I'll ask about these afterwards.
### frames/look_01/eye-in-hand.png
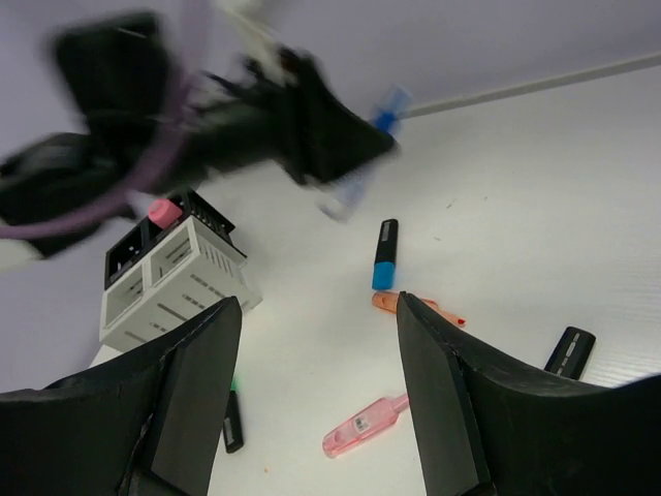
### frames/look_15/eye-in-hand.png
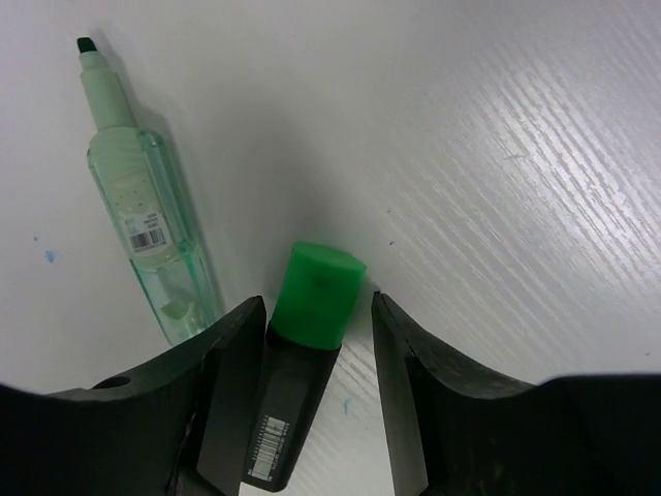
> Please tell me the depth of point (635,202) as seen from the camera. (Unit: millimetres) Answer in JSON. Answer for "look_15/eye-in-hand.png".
{"value_mm": 131}
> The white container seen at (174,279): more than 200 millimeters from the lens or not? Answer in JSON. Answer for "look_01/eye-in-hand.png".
{"value": true}
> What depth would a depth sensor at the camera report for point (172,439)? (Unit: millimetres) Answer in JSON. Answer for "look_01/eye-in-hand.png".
{"value_mm": 87}
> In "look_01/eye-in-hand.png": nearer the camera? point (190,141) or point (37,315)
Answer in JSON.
{"value": "point (190,141)"}
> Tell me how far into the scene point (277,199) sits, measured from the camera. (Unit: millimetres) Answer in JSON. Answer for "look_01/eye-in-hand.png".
{"value_mm": 746}
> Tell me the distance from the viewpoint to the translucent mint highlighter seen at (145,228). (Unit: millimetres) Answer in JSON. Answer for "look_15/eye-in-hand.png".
{"value_mm": 143}
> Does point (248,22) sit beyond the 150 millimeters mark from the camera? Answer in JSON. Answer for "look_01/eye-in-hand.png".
{"value": true}
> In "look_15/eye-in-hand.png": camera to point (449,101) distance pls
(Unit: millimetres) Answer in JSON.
{"value_mm": 130}
